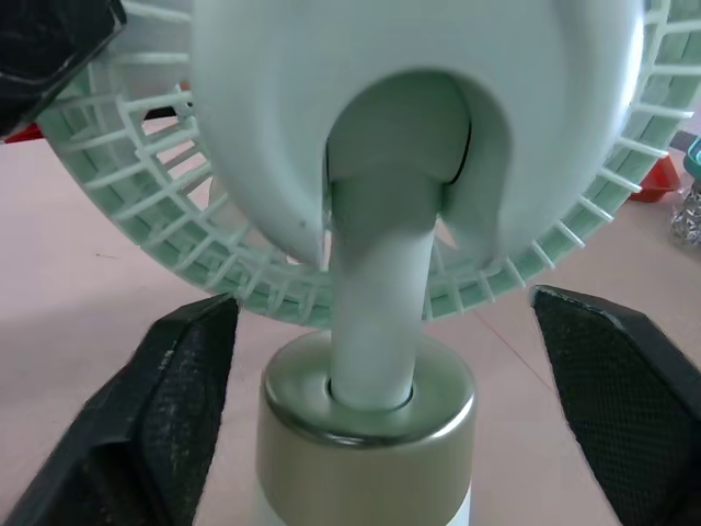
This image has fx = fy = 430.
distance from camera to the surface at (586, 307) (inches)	3.1
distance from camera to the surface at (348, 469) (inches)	3.8
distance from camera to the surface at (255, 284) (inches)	4.1
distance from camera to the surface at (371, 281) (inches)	3.3
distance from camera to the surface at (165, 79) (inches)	3.2
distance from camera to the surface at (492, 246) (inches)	2.6
